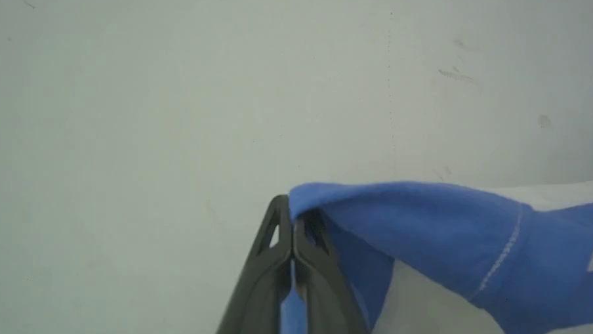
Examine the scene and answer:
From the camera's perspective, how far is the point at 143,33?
0.247m

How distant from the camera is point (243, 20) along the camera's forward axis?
0.247 metres

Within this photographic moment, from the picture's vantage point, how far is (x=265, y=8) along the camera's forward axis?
245 millimetres

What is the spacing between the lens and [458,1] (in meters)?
0.238

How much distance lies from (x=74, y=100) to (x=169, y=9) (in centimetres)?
10.7

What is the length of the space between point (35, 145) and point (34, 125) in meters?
0.017

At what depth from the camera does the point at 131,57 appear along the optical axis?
0.253m

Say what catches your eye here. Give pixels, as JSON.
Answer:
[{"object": "garment", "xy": [431, 225]}]

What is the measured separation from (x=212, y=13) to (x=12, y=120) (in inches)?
7.27

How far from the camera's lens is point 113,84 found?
0.258m

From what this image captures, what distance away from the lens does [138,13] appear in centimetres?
24.0

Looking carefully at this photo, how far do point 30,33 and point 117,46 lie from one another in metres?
0.067

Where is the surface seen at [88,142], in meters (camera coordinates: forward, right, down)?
(0.267, -0.172, -0.021)

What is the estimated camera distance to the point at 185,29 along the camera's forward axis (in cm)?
24.8

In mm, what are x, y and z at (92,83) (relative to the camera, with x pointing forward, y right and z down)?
(256, -163, -67)
